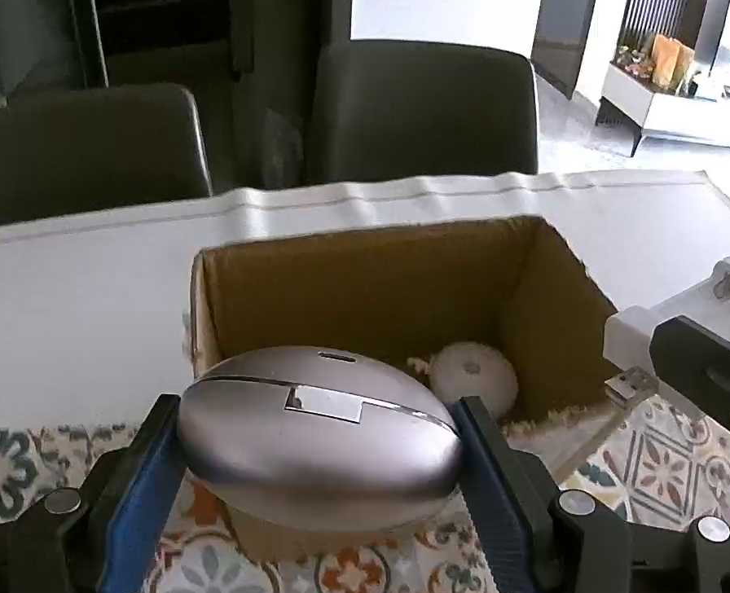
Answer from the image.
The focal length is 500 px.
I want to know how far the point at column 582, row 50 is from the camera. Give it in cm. 257.9
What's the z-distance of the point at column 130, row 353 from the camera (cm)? 41.1
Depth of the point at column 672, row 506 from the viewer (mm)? 340
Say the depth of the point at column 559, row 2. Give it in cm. 304.2
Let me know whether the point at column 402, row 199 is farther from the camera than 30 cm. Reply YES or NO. YES.
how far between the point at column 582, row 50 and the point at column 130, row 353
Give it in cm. 307.1
